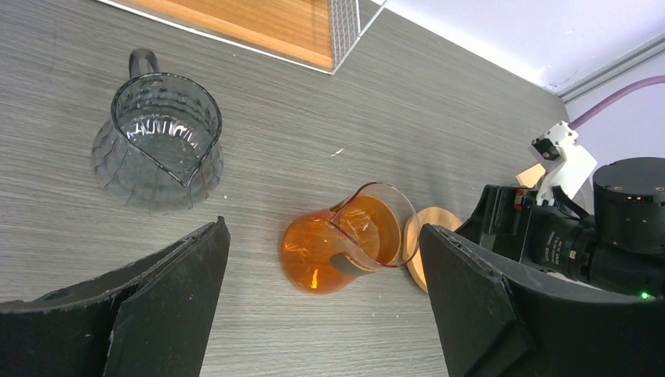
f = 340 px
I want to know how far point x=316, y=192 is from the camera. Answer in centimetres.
40.8

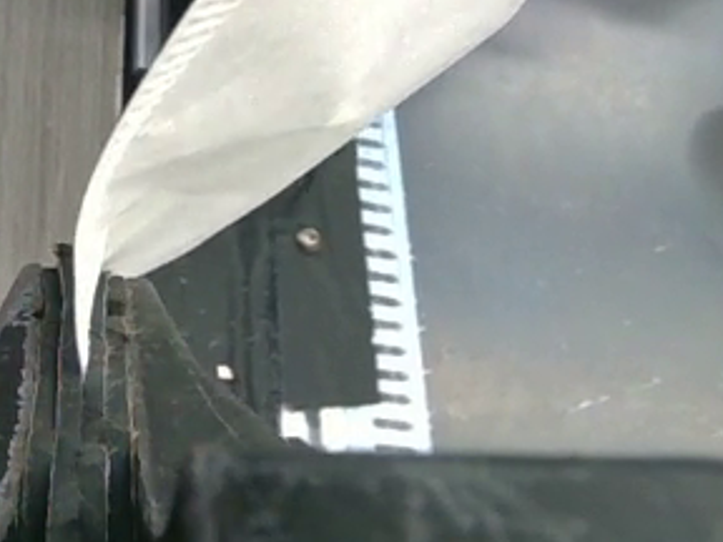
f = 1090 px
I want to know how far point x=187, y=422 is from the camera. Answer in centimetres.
8.9

